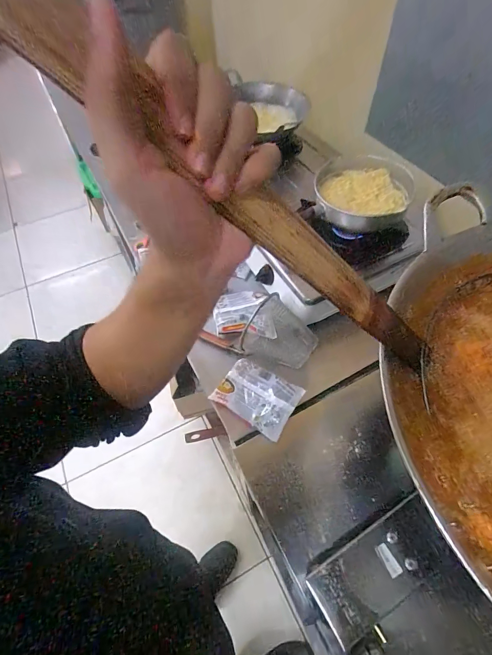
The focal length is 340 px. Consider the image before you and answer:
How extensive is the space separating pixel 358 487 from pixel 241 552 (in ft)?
2.975

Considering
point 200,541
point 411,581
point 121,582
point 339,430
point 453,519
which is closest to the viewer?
point 453,519

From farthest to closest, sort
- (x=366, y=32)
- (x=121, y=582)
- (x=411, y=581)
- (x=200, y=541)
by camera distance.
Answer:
1. (x=200, y=541)
2. (x=366, y=32)
3. (x=411, y=581)
4. (x=121, y=582)

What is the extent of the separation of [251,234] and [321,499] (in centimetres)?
51.4

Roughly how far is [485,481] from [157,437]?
4.466 feet

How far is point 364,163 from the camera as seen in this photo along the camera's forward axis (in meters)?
0.780

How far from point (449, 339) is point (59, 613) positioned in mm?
521

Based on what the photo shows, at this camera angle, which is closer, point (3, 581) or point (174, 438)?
point (3, 581)

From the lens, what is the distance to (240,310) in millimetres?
755

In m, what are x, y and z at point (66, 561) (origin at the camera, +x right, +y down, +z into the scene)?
(-0.185, 0.242, 0.349)

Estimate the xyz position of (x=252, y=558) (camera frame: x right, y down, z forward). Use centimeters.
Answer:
(2.3, 84.4, 123.5)

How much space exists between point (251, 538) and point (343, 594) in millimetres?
954

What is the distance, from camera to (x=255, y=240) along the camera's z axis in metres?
0.225

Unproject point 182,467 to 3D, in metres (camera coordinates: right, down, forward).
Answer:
(-0.282, 0.620, 1.500)

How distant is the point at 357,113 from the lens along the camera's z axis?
4.210 ft

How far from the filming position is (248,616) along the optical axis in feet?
3.731

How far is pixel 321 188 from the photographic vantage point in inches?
29.27

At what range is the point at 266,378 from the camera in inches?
26.05

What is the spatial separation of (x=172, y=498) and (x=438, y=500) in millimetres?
1397

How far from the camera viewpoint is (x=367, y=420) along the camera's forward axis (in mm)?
628

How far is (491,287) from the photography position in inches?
18.21

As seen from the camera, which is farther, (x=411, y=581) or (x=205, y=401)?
(x=205, y=401)

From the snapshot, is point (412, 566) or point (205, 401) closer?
point (412, 566)
